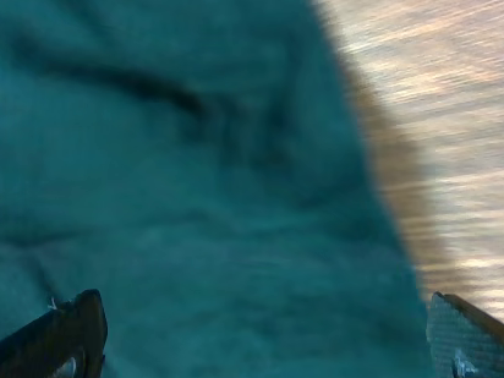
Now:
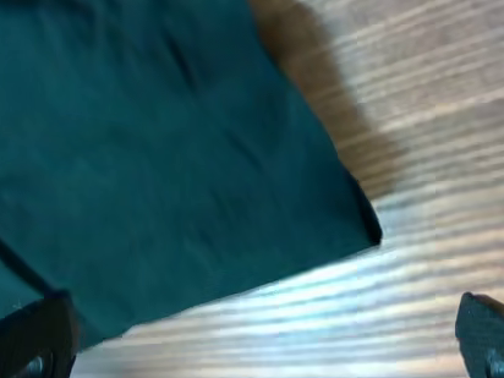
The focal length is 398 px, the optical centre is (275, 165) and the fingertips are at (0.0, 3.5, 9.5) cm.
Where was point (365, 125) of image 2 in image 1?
[449, 256]
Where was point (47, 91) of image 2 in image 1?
[144, 167]
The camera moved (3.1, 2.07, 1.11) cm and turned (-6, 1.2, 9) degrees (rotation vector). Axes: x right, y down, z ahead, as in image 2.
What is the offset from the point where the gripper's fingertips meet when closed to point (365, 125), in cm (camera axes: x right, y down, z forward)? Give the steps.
Match in image 1: (449, 256)
Lens distortion: small
With the camera's turn undone = (449, 256) rotated by (6, -1.2, -9) degrees = (445, 186)
Shift in x = 445 - 365 = 80 px
Pixels from centre = 445 - 275 = 170 px
Depth = (focal length · move right - pixels from centre · move ahead) / shift = (398 · 3.1 - 170 · 1.11) / 80 = (1233.8 - 188.7) / 80 = 1045.1 / 80 = 13.1 cm
Right of the camera = (x - centre x) · depth / focal length = (365 - 275) · 13.1 / 398 = 3.0 cm
Down from the camera = (y - centre y) · depth / focal length = (125 - 165) · 13.1 / 398 = -1.3 cm
Offset = (right, down, depth) - fingertips = (3.0, -1.3, 13.1) - (0.0, 3.5, 9.5) = (3.0, -4.8, 3.6) cm
Between the fingers? no
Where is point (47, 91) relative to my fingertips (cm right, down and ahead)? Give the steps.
Match in image 1: (144, 167)
Lens distortion: small
With the camera's turn undone = (144, 167) rotated by (6, -1.2, -9) degrees = (133, 147)
Shift in x = 133 - 47 = 86 px
Pixels from centre = 133 - 275 = -142 px
Depth = (focal length · move right - pixels from centre · move ahead) / shift = (398 · 3.1 - (-142) · 1.11) / 86 = (1233.8 - (-157.62)) / 86 = 1391.42 / 86 = 16.2 cm
Right of the camera = (x - centre x) · depth / focal length = (47 - 275) · 16.2 / 398 = -9.3 cm
Down from the camera = (y - centre y) · depth / focal length = (91 - 165) · 16.2 / 398 = -3.0 cm
Offset = (right, down, depth) - fingertips = (-9.3, -3.0, 16.2) - (0.0, 3.5, 9.5) = (-9.3, -6.5, 6.7) cm
Between the fingers? no
